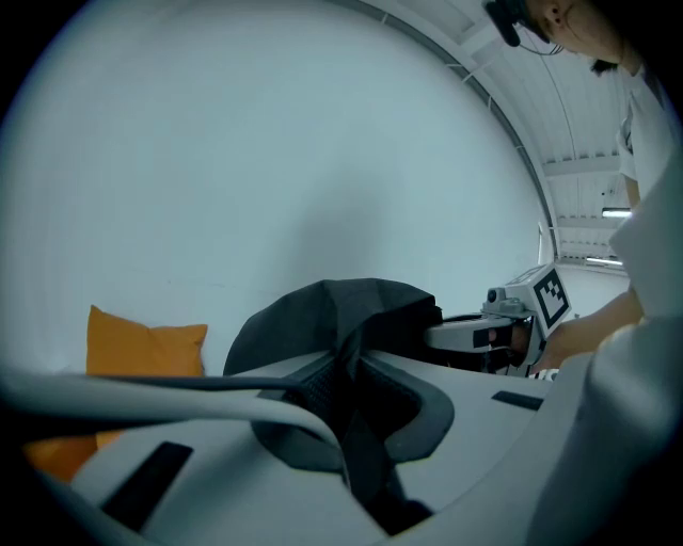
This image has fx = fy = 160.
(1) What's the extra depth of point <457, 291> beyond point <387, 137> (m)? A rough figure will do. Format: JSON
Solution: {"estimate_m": 0.20}
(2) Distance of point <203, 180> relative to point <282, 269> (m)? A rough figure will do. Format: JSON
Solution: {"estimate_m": 0.31}
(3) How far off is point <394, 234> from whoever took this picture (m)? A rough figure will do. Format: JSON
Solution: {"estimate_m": 0.49}
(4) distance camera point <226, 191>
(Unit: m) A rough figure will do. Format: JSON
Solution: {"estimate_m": 0.32}
